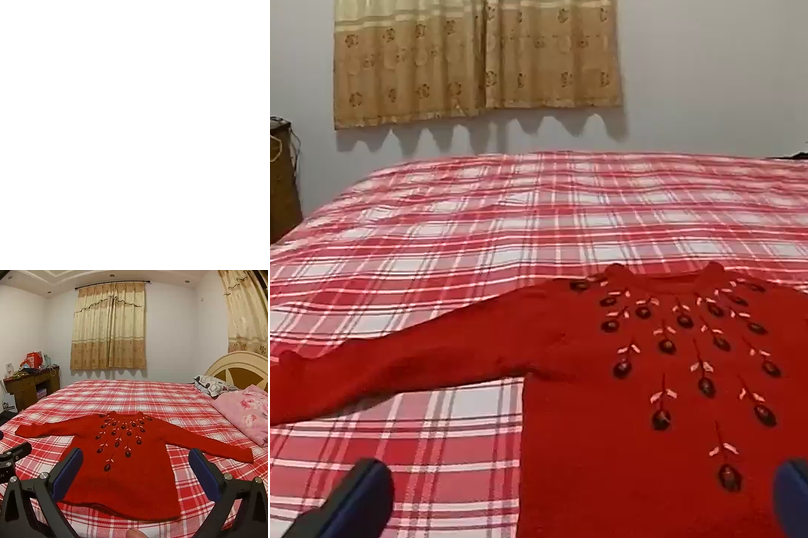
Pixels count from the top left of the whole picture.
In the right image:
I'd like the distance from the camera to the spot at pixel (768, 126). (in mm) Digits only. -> 2206
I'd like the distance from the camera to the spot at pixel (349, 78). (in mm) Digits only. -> 2131
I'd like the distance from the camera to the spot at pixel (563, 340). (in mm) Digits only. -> 494
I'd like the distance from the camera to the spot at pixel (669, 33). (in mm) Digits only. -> 2062
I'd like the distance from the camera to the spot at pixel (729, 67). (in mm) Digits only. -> 2100
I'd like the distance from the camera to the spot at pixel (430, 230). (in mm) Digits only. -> 870
